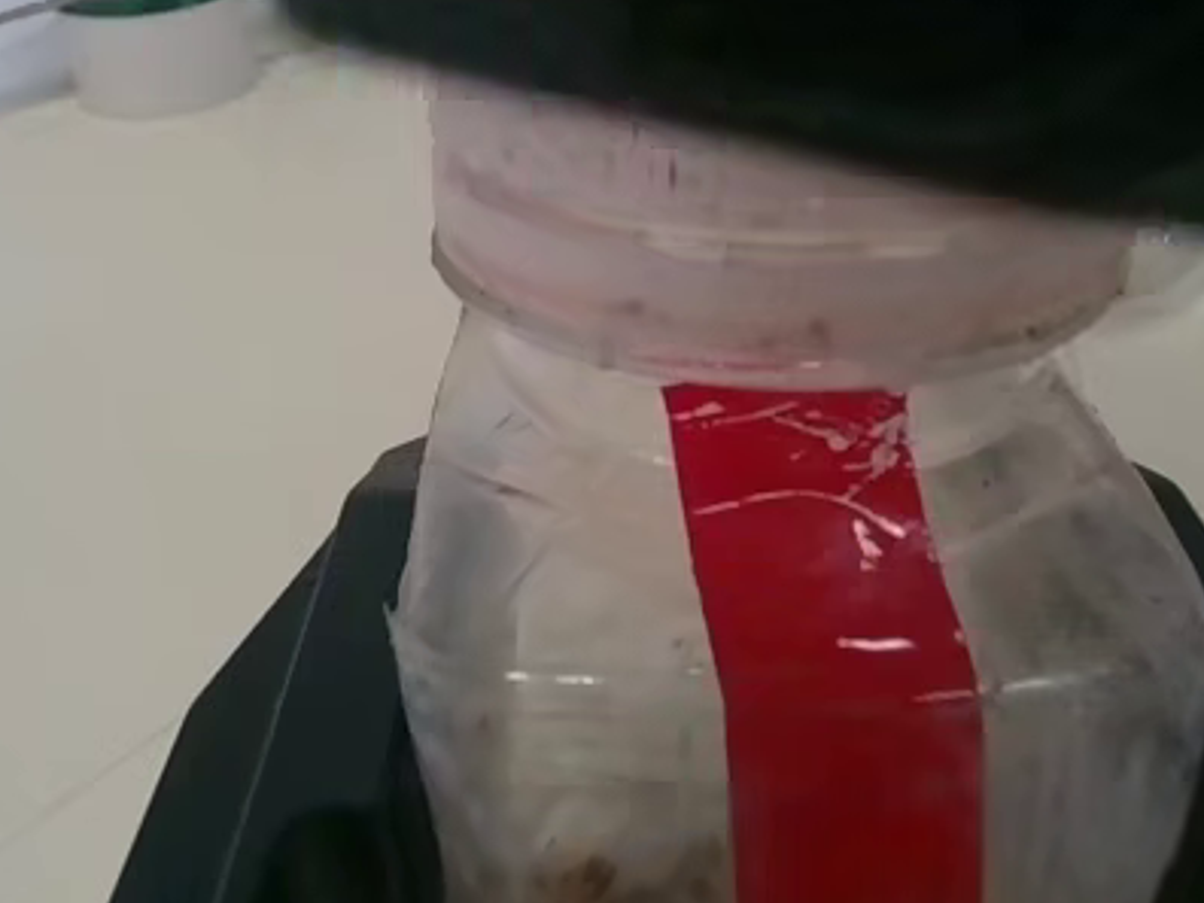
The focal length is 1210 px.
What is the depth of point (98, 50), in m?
0.530
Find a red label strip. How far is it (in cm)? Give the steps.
Position in the image: (883, 785)
Edge pixels: (726, 741), (977, 710)
Span in the image = sqrt((977 - 726)^2 + (741 - 710)^2) = 253 px
True span ≈ 1.2 cm
Distance from the camera = focal length * true span / span in the image = 1210 * 1.2 / 253 = 5.7 cm
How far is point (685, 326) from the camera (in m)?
0.061
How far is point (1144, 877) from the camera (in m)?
0.061
